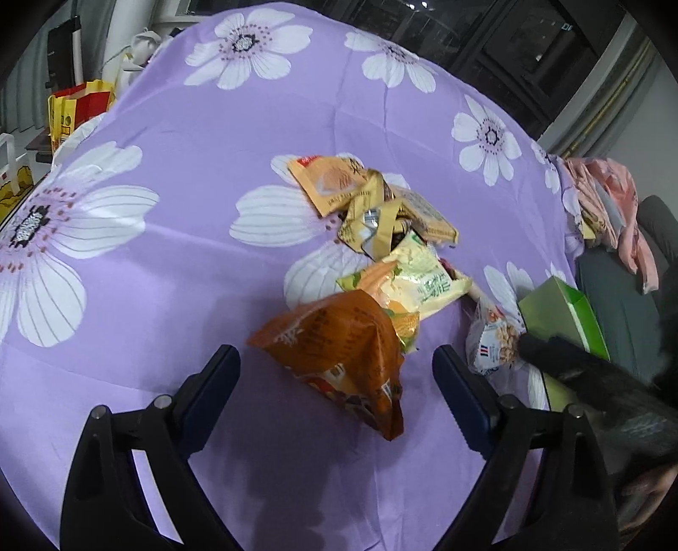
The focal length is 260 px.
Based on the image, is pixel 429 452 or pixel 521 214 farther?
pixel 521 214

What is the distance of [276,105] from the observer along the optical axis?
1.107ft

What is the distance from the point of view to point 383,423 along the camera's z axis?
112mm

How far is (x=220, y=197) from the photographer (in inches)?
7.70

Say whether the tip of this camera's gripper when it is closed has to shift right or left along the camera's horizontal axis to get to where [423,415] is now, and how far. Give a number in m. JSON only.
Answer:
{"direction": "right", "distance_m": 0.059}

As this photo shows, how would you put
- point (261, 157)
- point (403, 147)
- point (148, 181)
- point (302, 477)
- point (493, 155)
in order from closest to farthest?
point (302, 477), point (148, 181), point (261, 157), point (403, 147), point (493, 155)

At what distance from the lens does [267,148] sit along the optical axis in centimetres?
26.4

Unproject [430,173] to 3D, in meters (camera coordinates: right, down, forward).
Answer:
(0.157, -0.181, 0.407)

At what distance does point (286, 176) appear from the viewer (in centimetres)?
24.8

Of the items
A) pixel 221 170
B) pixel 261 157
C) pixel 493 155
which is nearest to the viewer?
pixel 221 170

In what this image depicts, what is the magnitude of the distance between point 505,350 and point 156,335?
0.813ft

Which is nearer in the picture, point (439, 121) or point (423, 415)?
point (423, 415)

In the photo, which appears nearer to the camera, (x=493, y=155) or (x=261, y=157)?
(x=261, y=157)

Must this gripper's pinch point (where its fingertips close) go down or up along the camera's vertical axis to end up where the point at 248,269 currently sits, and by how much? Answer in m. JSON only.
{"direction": "up", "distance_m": 0.040}

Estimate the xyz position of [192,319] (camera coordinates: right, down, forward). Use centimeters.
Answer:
(-8.7, 2.4, 13.4)

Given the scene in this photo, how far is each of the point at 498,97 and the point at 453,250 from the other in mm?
1302

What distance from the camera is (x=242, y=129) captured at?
0.884 ft

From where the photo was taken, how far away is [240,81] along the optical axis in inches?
13.16

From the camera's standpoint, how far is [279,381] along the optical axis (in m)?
0.137

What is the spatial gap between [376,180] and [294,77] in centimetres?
33.6

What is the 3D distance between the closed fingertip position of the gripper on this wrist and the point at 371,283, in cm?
6.8

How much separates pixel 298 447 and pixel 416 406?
3.47 inches

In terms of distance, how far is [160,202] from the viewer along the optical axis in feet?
0.536

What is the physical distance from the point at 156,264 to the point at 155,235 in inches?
1.02

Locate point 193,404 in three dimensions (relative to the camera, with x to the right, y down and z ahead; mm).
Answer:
(-47, 41, 66)

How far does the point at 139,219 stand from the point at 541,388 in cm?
44.1

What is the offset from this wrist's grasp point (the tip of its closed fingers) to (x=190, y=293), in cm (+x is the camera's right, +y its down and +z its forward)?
(-9.2, -2.5, 1.1)
